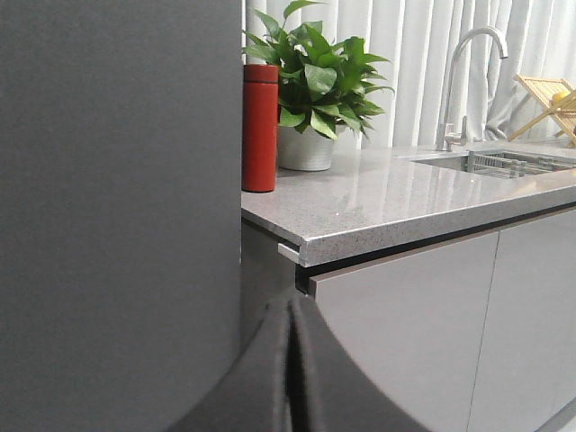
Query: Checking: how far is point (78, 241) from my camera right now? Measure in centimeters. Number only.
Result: 43.1
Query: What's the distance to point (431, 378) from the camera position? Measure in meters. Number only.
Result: 0.905
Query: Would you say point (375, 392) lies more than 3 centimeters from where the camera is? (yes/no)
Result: Yes
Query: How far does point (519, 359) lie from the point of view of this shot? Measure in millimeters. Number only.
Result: 1088
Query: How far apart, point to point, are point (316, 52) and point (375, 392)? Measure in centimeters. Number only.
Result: 105.6
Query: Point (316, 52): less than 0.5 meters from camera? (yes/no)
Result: No
